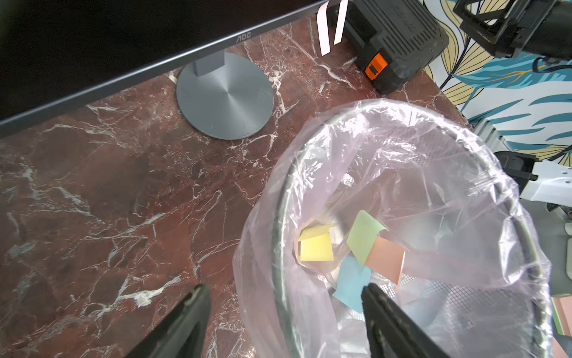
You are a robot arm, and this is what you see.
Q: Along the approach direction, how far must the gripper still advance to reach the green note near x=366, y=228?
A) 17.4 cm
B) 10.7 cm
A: A
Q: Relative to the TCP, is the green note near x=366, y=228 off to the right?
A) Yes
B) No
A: A
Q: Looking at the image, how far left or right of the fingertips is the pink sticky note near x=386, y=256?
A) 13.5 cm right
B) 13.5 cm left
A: A
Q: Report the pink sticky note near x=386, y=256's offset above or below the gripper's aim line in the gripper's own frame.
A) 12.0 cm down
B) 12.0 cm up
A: A
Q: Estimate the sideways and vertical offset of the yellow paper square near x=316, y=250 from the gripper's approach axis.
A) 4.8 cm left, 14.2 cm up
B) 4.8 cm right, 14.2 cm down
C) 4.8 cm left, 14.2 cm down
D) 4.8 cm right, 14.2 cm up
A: B
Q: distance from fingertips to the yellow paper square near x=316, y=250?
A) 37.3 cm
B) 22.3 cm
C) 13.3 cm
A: B
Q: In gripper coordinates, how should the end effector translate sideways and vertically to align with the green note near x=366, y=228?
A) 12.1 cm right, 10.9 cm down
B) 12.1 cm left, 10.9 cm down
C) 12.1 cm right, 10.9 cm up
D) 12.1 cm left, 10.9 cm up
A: A
